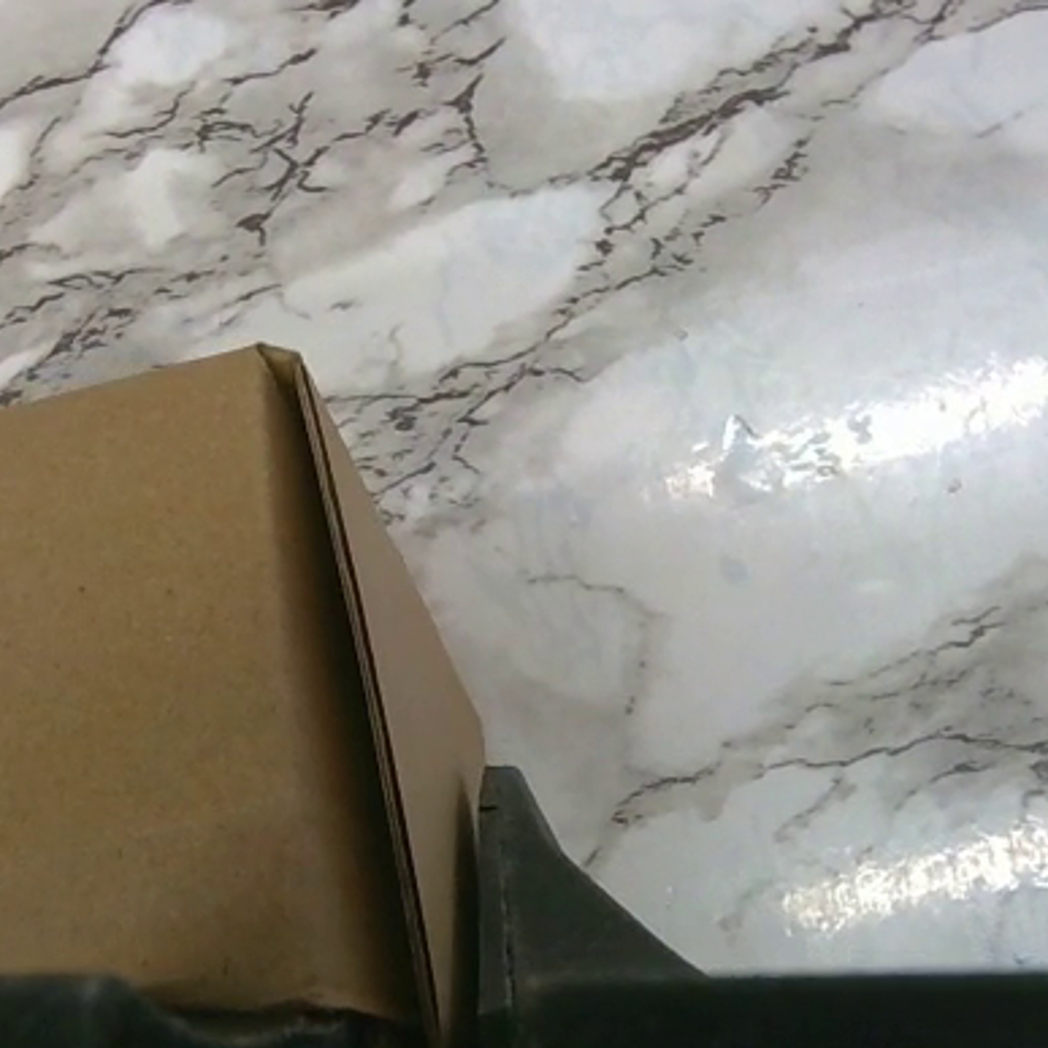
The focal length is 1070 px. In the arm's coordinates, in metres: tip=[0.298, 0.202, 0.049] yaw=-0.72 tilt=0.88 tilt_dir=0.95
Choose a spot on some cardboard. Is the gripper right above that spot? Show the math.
Cardboard: at (69, 683)
Spot straight below the gripper: (490, 770)
Gap right in the image ≈ -0.019 m
Gap up in the image ≈ 0.017 m
Image right, in the arm's axes = (cos(yaw), sin(yaw)) = (cos(-0.72), sin(-0.72)) = (0.752, -0.659)
Image up, in the arm's axes = (-sin(yaw), cos(yaw)) = (0.659, 0.752)
Move = gap right × image right + gap up × image up = -0.019 × (0.752, -0.659) + 0.017 × (0.659, 0.752) = (-0.003, 0.025) m
New position = tip + move = (0.298, 0.202) + (-0.003, 0.025) = (0.295, 0.227) m
Length of the move = √((-0.003)² + 0.025²) = 0.025 m
Lined up (within 0.02 m)? 0.025 ≥ 0.02, so no
